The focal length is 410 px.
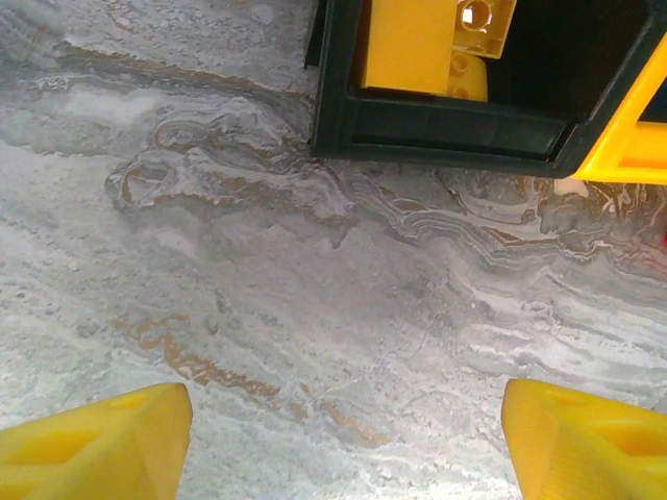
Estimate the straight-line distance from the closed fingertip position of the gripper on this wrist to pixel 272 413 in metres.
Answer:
0.090

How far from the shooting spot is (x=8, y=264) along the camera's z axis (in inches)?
6.19

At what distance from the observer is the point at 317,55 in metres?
0.181

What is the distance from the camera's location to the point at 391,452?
18.0 cm

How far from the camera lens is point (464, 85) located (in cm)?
18.6

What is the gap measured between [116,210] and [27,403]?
80 millimetres

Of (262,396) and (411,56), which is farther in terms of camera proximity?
(262,396)

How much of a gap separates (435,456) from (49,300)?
6.90 inches

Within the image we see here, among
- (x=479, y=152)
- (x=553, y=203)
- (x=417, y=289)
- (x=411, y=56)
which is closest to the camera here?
(x=411, y=56)

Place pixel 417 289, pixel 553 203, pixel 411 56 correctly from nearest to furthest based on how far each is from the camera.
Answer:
pixel 411 56 < pixel 417 289 < pixel 553 203

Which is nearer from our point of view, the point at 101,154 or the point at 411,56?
the point at 411,56

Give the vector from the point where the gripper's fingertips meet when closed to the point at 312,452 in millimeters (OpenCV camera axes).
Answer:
(-13, 51, 80)

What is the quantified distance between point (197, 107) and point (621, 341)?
24.2 cm

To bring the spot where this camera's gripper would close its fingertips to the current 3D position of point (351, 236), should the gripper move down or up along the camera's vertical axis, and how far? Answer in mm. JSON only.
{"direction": "up", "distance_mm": 41}

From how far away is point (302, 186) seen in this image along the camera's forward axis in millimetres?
187

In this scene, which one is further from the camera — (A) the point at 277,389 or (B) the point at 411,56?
(A) the point at 277,389

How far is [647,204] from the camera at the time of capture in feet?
0.750

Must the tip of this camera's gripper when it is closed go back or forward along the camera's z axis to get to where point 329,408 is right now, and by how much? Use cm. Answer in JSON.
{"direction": "forward", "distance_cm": 8.3}

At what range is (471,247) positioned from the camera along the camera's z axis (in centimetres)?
20.1

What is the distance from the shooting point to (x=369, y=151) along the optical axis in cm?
16.0

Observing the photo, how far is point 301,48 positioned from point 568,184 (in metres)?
0.156

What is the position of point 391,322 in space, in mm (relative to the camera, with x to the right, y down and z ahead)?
(24, 33, 187)

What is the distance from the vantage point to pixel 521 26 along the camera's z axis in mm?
202

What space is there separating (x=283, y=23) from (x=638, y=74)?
0.151 m

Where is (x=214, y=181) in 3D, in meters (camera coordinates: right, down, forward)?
(-0.054, -0.030, 0.178)

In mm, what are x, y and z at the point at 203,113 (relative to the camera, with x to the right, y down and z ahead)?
(-60, -61, 181)

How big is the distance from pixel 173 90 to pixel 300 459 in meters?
0.169
